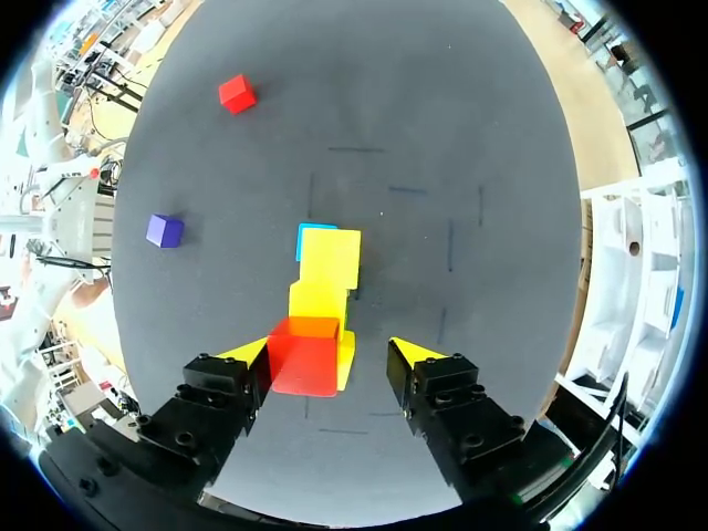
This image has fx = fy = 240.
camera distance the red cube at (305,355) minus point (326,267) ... -3.0 centimetres
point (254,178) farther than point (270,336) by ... 12.2 centimetres
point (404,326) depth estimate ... 20.4 centimetres
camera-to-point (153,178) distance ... 22.4 centimetres
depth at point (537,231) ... 18.4 centimetres
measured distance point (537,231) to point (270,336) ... 26.7 centimetres
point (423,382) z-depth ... 6.7 centimetres
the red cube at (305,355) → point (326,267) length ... 4.7 centimetres
